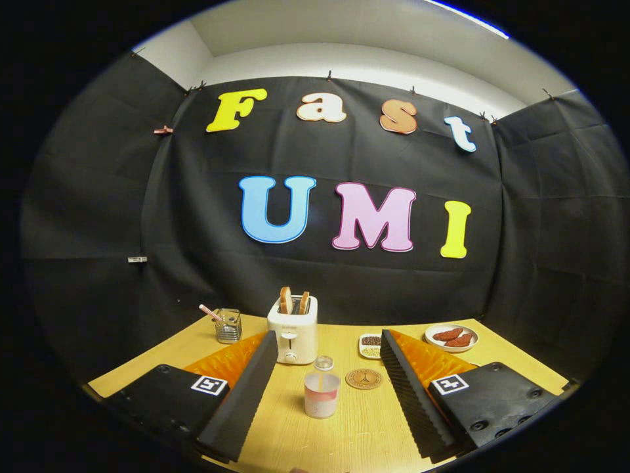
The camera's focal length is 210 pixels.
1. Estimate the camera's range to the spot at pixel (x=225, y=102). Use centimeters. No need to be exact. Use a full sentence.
The spot at pixel (x=225, y=102) appears at a camera distance of 84 centimeters.
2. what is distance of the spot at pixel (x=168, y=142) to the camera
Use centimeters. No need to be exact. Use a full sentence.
Seen from the camera, the spot at pixel (x=168, y=142) lies at a depth of 82 centimeters.
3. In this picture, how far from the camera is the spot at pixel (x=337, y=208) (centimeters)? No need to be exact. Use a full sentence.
The estimated depth of the spot at pixel (x=337, y=208) from the camera is 84 centimeters.
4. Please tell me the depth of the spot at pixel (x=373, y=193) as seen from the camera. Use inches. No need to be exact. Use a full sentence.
The camera sees the spot at pixel (x=373, y=193) at a depth of 33 inches.
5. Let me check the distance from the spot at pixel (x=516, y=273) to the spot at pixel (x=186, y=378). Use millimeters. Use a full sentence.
As the crow flies, the spot at pixel (x=516, y=273) to the spot at pixel (x=186, y=378) is 1318 millimeters.
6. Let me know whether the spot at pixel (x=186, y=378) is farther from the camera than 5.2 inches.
nope
